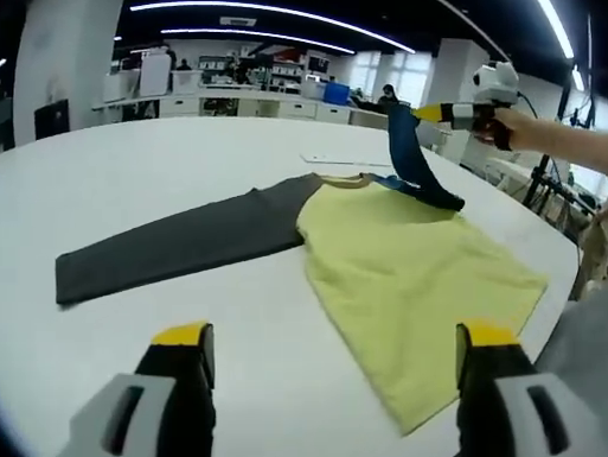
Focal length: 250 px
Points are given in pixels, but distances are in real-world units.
(1) Please give distance of the spot at (231, 76) from the spot at (420, 78).
Solution: 439.2 cm.
(2) Can you tell how far the spot at (231, 76) is from the camera?
Solution: 508.1 cm.
(3) Checking: how far is the spot at (325, 258) from my camera right now?
Solution: 28.1 cm.
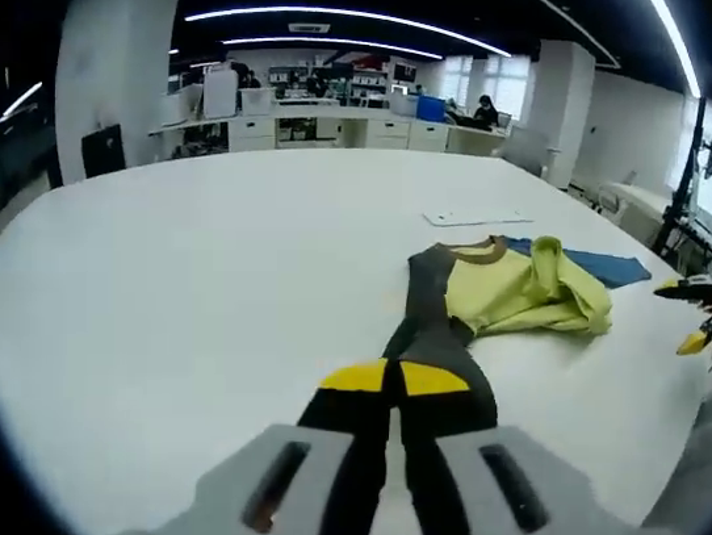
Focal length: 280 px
(4) Please give distance of the spot at (419, 108) from the spot at (334, 38).
Solution: 437.4 cm.
(5) Can you tell how far the spot at (422, 20) is from the camera?
Solution: 328.7 cm.
(6) Checking: how far is the spot at (419, 168) from my camera right now?
Solution: 80.1 cm.
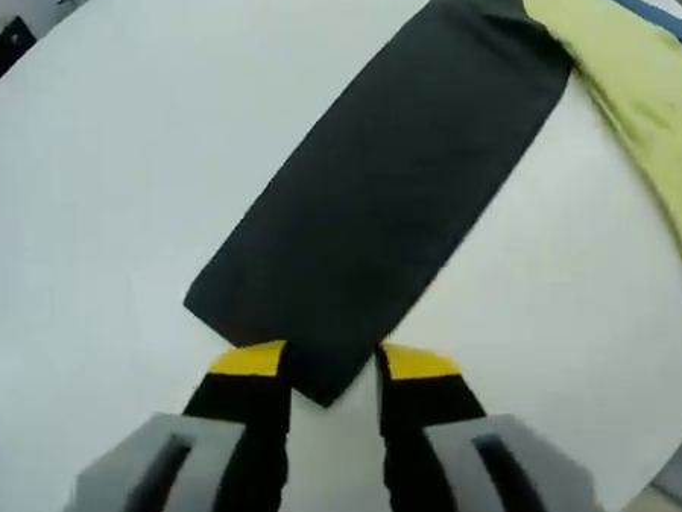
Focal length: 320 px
(7) Please give distance of the spot at (265, 366) from the spot at (454, 325).
Solution: 9.7 cm.
(8) Can you tell how far the spot at (454, 325) is from the camera?
Solution: 15.1 cm.
(9) Checking: how far is the spot at (268, 175) from my camera right now?
Solution: 19.9 cm.
